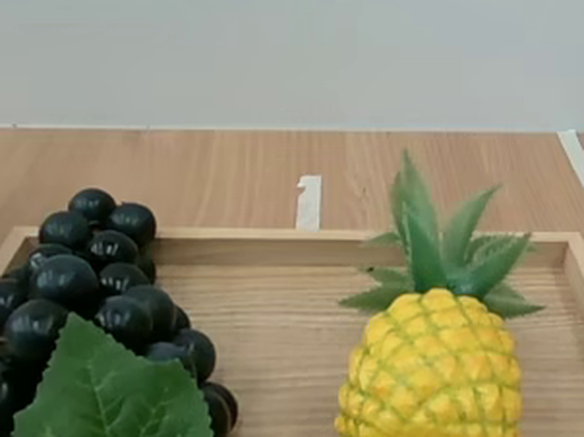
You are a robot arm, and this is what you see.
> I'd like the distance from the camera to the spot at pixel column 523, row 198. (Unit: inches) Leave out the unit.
16.2
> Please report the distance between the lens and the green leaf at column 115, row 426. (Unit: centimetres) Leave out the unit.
22.1
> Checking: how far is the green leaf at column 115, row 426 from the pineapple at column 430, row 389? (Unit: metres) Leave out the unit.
0.091
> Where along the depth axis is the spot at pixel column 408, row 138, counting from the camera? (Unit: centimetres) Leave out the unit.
47.6
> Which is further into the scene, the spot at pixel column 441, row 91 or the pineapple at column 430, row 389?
spot at pixel column 441, row 91
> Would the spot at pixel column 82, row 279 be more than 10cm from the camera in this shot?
yes
